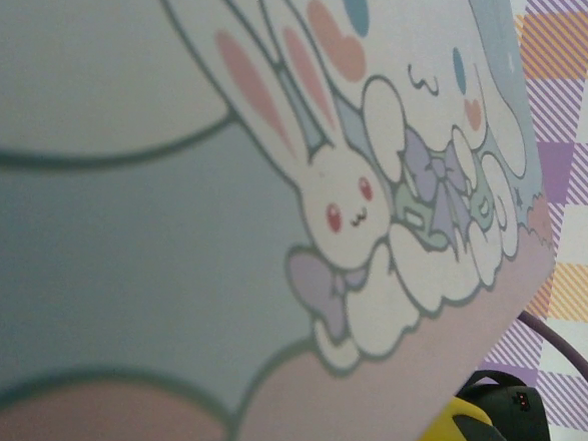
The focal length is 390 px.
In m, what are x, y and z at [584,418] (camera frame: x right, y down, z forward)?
(0.454, 0.309, 0.599)

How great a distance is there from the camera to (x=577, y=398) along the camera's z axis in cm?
59.8

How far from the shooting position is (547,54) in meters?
0.557

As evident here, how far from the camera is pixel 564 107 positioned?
1.830ft

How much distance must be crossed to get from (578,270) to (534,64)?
0.310 meters

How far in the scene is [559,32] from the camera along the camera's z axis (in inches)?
21.63

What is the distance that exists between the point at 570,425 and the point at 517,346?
0.484 ft

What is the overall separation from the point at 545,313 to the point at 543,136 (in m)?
0.269

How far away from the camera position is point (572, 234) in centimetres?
57.3

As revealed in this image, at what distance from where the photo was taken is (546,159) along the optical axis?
22.54 inches

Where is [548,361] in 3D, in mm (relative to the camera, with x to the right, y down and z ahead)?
(400, 221, 604)

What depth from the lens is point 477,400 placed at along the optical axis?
0.238 meters

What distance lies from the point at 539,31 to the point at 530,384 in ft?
1.762

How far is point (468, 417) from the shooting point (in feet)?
0.200

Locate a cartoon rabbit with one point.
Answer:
(349, 213)
